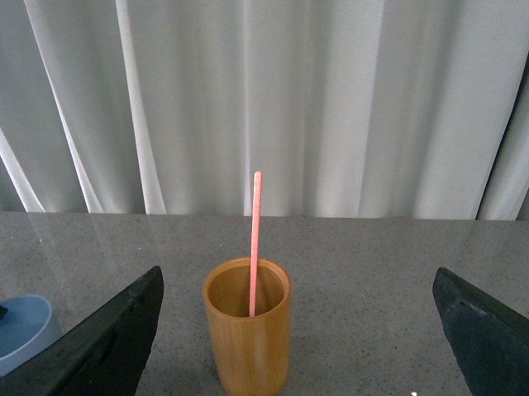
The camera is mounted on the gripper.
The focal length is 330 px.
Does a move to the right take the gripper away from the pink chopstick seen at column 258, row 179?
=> Yes.
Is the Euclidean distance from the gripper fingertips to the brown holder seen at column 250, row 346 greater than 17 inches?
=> No.
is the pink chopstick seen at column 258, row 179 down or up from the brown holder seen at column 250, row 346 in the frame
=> up
